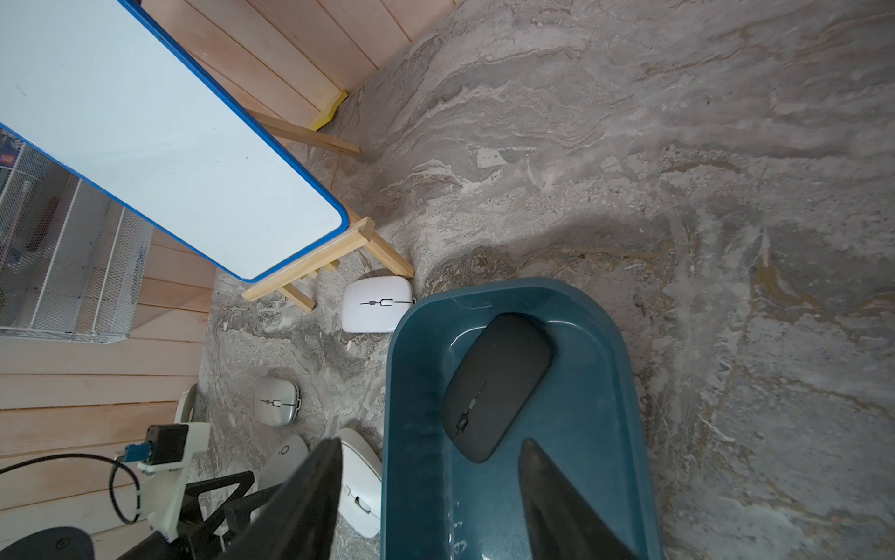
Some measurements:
Q: tool tip to the white mouse @ (278, 403), distance please
A: 40.7 cm.
Q: How far are the gripper fingertips from the grey mouse @ (505, 364)?
A: 15.7 cm.
Q: Side offset from my fingertips to the wooden easel @ (361, 236)?
A: Left: 6.2 cm.
Q: Guess how far the wooden easel @ (361, 236) is from the lens.
A: 27.8 cm.
